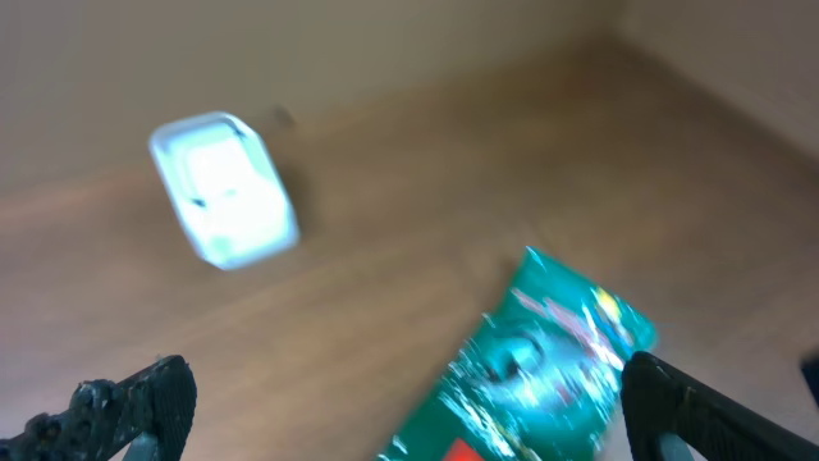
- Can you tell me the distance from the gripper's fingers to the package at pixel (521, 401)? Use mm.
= 290
